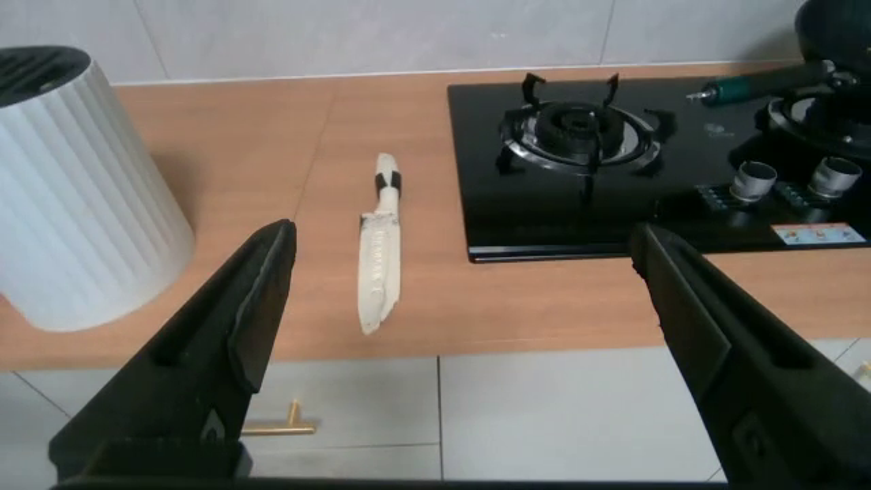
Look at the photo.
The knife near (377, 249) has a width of 37 millimeters.
